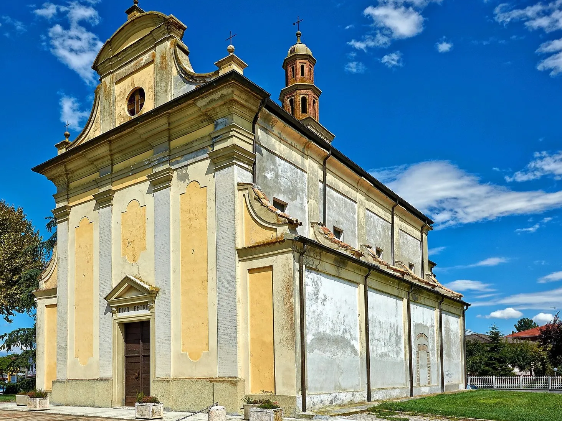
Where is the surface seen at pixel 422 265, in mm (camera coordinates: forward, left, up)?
(33336, -8171, -3186)

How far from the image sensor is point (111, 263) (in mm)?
18898

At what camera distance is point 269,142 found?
58.4ft

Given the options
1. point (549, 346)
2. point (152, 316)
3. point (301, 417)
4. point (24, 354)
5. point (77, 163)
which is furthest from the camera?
point (549, 346)

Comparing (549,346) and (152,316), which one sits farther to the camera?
(549,346)

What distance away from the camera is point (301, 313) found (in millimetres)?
14410

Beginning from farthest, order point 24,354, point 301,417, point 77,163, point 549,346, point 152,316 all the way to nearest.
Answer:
point 549,346, point 24,354, point 77,163, point 152,316, point 301,417

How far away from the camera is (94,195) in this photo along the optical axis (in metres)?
20.0

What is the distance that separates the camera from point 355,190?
24.6 metres

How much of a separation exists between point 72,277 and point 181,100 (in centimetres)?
854

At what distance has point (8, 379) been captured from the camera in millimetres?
69517

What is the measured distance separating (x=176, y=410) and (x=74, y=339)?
6.32 metres

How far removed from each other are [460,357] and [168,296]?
63.5ft

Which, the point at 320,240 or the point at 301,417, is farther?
the point at 320,240

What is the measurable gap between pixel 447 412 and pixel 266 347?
502 centimetres

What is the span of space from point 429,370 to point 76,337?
15.0 m

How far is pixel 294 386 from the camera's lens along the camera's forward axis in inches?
542

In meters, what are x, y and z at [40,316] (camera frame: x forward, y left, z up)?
(22.05, 9.60, -4.26)

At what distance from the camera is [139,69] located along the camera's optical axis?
1955 centimetres

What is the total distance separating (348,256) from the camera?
55.7 ft

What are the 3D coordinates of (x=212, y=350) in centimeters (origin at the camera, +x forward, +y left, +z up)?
(1532, 186, -382)

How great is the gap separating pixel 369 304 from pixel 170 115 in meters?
8.93
